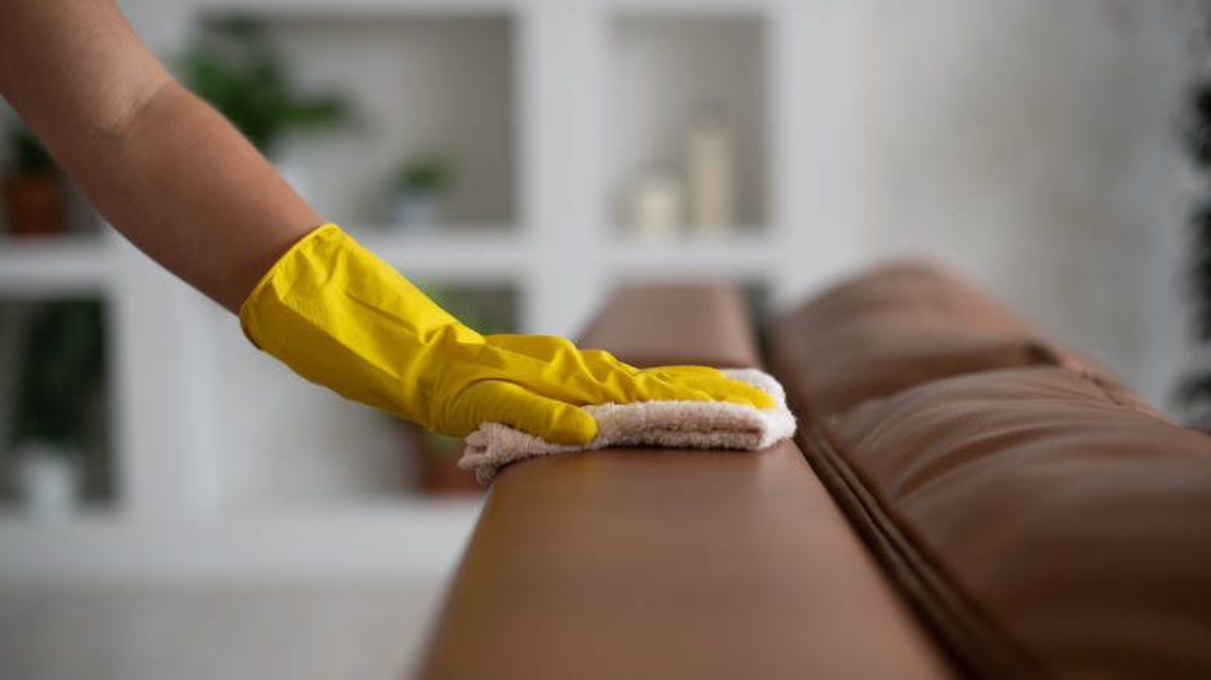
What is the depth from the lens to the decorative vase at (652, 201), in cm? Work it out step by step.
Opposite edges: (652, 163), (652, 239)
Real size across the line of sight ≈ 22.2 cm
Apparent size = 239 − 163 = 76 px
Focal length ≈ 1020 px
Distance = focal length × real size ÷ apparent size = 1020 × 22.2 ÷ 76 = 297.9 cm
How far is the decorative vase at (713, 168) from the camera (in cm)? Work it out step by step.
Opposite edges: (705, 103), (714, 233)
Real size across the line of sight ≈ 38.2 cm
Apparent size = √((714 − 705)² + (233 − 103)²) = 130 px
Distance = focal length × real size ÷ apparent size = 1020 × 38.2 ÷ 130 = 299.7 cm
